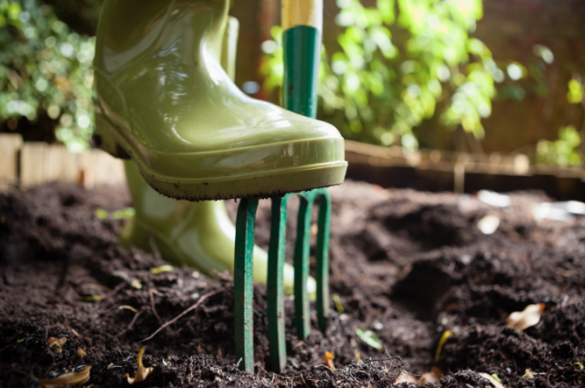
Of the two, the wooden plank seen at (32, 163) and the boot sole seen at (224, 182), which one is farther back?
wooden plank
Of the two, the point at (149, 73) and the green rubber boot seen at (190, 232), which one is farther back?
green rubber boot seen at (190, 232)
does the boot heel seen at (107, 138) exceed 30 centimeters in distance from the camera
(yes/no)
yes
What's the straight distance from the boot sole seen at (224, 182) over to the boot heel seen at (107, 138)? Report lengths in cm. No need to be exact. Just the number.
20
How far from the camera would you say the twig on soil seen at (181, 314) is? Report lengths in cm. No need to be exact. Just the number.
55
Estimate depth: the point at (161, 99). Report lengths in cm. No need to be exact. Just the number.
52
